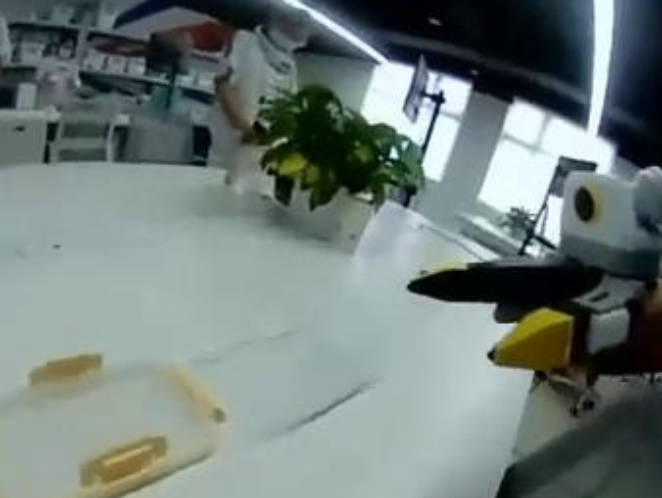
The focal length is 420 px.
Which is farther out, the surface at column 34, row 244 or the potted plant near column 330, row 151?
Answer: The potted plant near column 330, row 151.
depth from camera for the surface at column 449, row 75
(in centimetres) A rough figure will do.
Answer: 557cm.
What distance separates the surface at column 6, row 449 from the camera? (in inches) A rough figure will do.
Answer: 7in.
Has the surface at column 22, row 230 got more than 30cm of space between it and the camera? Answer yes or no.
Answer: Yes.
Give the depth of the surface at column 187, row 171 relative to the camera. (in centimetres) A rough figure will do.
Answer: 123cm.
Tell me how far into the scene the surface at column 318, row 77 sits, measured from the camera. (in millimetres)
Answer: 6349mm.
